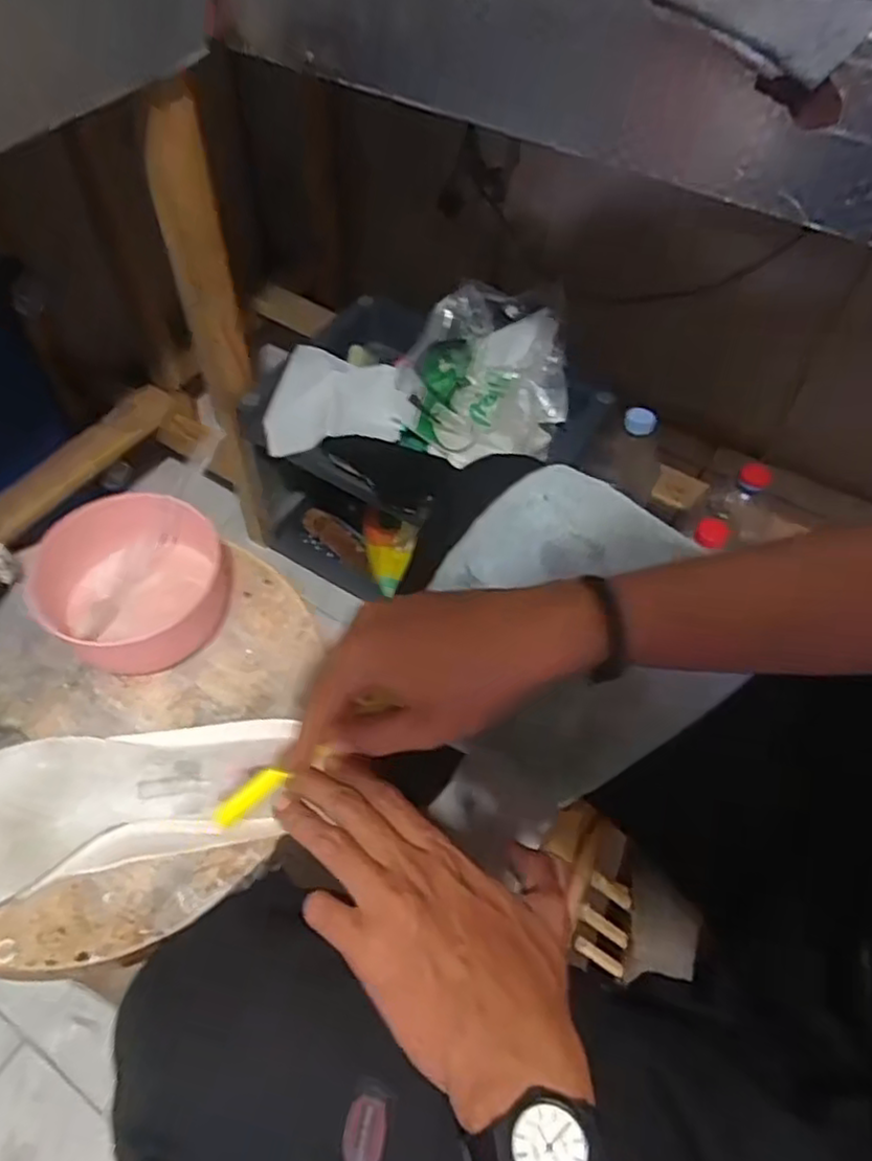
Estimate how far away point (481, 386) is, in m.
0.786
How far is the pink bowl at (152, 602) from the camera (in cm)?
46.9
